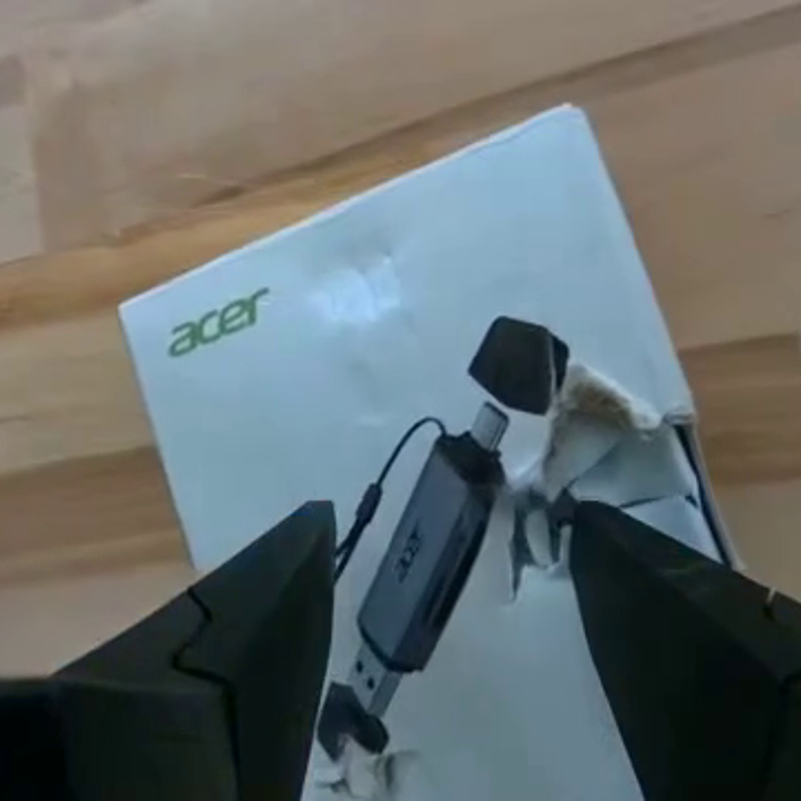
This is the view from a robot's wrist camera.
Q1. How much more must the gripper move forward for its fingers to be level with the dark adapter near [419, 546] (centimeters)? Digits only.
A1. 1.4

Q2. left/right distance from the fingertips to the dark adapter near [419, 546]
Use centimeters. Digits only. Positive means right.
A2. -0.5

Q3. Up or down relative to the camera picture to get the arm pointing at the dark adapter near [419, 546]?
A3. down

